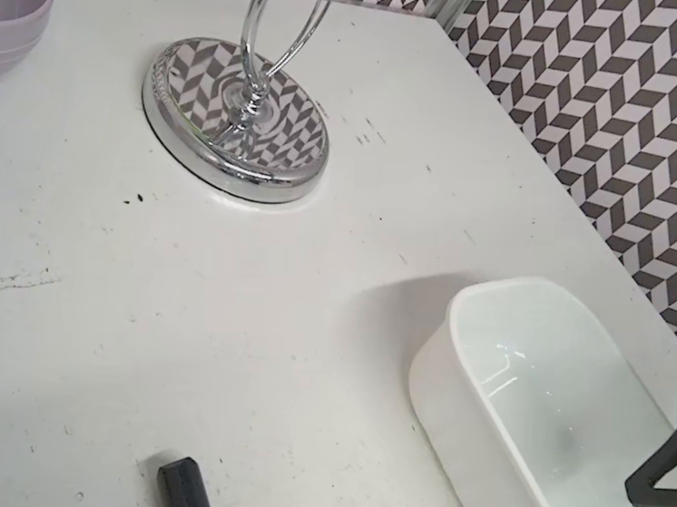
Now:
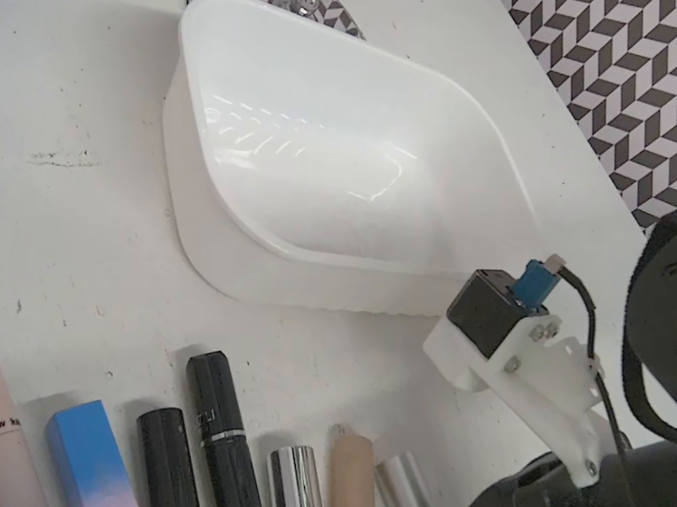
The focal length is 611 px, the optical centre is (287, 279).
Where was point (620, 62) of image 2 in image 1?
[578, 95]
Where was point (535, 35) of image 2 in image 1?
[495, 77]
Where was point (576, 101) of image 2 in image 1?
[540, 136]
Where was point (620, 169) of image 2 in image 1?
[591, 198]
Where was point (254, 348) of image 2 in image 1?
[225, 444]
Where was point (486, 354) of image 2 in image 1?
moved
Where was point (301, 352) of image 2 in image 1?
[275, 441]
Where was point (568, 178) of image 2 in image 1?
[538, 216]
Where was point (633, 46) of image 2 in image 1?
[589, 79]
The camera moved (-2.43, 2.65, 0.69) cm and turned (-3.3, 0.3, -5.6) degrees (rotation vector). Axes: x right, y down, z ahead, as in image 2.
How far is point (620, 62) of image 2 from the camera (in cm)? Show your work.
Same point in image 1: (578, 95)
Lens distortion: small, but non-square pixels can throw off triangulation
Depth ≈ 73.8 cm
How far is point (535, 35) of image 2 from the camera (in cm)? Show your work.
Same point in image 1: (495, 77)
Lens distortion: small, but non-square pixels can throw off triangulation
Depth ≈ 80.7 cm
